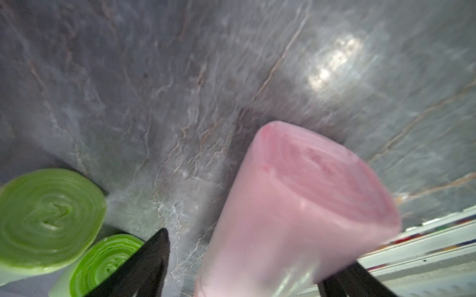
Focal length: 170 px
Question: Is the green roll @ [52, 202] to the gripper's left or to its right? Format: JSON
Answer: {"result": "left"}

Question: From the camera, how far is the green roll @ [52, 202] in cm? Roughly is fine. Format: JSON
Answer: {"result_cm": 9}

Question: Robot, how far up or down in your own frame do you need to shift to line up with the green roll @ [52, 202] in cm? Roughly is fine. Format: JSON Positive means down.
Answer: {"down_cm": -2}

